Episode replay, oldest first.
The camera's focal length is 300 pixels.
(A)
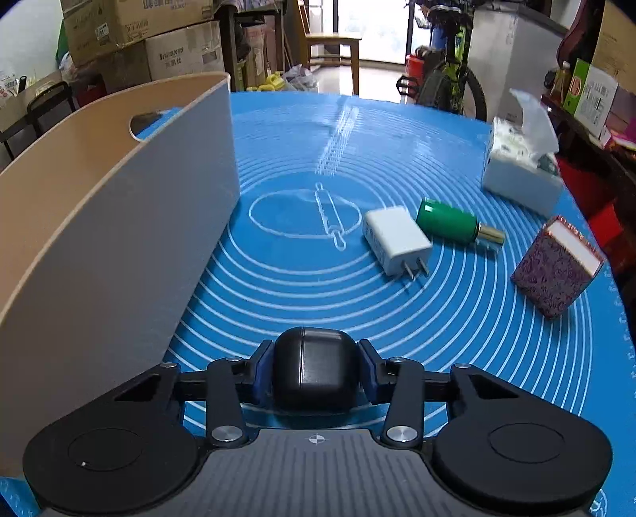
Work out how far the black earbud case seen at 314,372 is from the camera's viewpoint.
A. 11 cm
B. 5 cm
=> A.
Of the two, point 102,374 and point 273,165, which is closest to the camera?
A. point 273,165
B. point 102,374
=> B.
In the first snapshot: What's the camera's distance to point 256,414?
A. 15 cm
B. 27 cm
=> A.
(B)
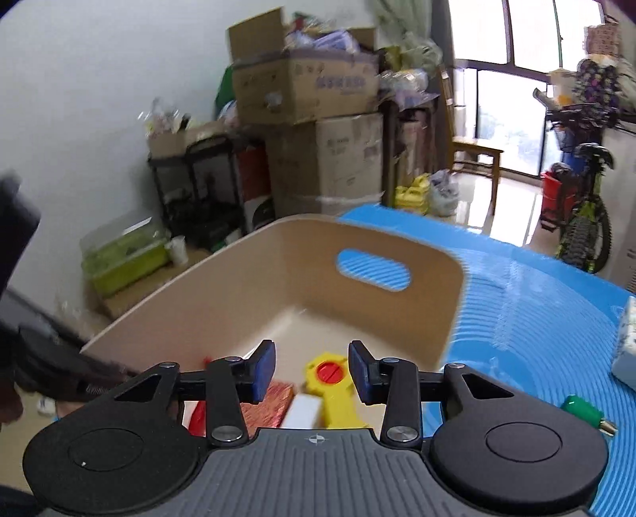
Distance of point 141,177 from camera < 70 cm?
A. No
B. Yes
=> A.
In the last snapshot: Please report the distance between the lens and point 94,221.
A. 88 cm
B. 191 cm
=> A.
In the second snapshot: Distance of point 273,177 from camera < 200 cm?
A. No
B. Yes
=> B.
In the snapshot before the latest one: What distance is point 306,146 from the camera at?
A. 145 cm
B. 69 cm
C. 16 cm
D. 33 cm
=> D.
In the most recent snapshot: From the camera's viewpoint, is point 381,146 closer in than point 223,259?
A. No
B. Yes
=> A.
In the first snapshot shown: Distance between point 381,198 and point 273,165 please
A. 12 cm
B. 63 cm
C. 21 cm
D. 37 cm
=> A.
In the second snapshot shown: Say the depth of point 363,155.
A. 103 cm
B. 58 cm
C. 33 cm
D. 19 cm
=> A.
